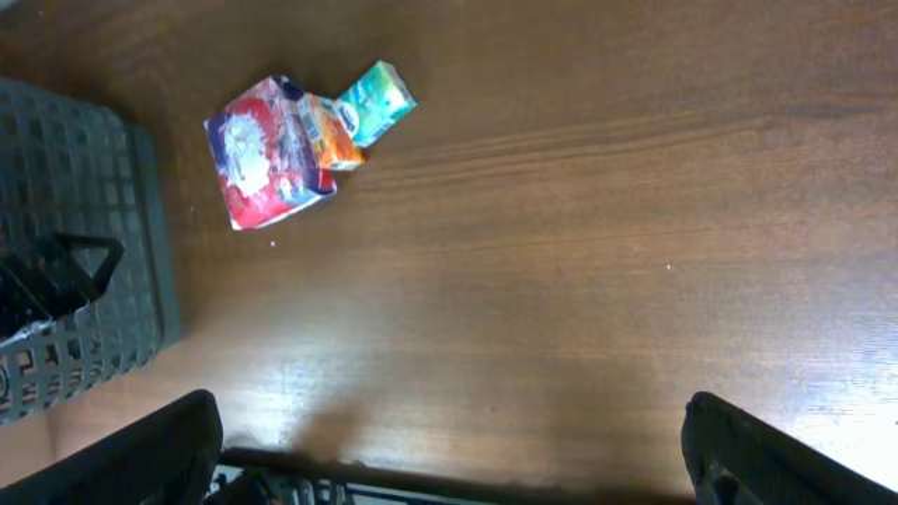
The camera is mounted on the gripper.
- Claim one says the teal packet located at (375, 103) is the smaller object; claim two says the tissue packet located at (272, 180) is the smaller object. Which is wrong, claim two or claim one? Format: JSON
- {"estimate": "claim two"}
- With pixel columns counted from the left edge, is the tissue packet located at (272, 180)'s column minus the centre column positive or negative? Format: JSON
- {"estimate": "negative"}
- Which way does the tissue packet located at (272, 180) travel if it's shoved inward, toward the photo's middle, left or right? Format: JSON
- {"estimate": "right"}
